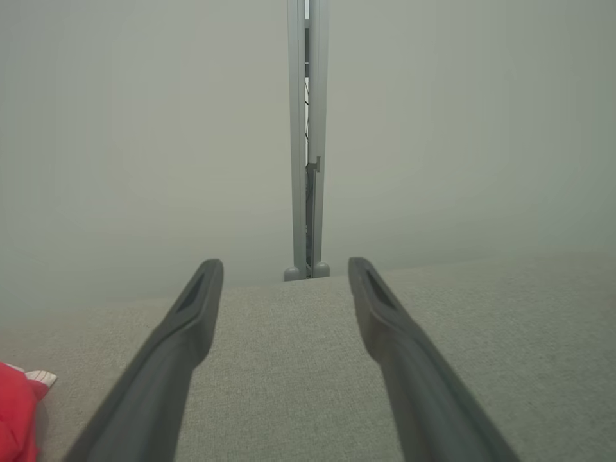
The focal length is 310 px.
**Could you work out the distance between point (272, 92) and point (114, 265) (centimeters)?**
51.4 cm

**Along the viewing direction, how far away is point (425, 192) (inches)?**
30.6 in

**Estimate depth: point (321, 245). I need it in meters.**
0.792 m

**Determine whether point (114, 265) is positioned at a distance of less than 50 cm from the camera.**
No

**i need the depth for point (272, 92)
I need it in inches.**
24.7 in

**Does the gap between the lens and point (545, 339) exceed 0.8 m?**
No

